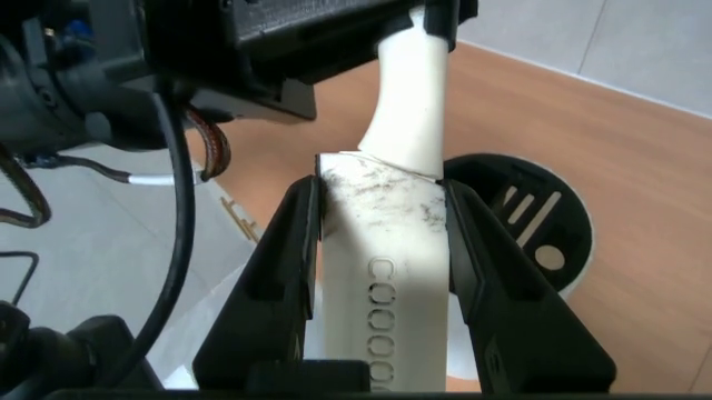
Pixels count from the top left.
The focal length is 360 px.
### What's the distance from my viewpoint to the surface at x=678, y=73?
56.0 cm

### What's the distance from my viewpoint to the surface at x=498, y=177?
32.1 cm

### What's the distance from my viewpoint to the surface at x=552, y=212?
29.1 cm

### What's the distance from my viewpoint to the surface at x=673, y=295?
42.7 cm

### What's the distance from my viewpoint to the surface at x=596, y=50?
62.3 cm

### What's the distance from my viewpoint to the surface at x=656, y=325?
41.0 cm

